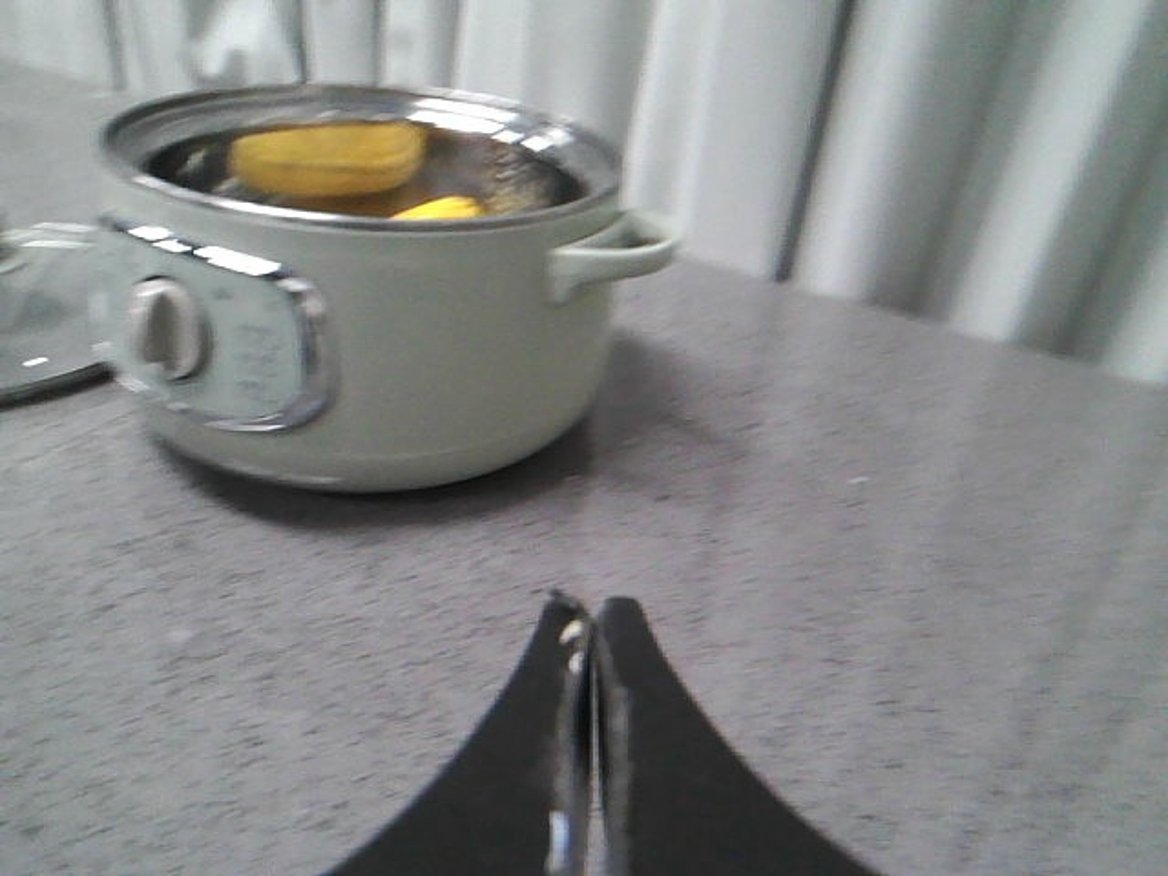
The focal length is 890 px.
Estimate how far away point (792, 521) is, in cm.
42.6
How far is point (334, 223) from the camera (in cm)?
32.2
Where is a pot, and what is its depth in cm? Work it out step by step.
Position in the image: (400, 367)
Opposite edges: (96, 280), (612, 295)
Apparent span = sqrt((612 - 96)^2 + (295 - 280)^2) = 516 px
Real span: about 21.7 cm
Distance from the camera = focal length * real span / apparent span = 890 * 21.7 / 516 = 37.4 cm
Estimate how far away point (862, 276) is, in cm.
67.4
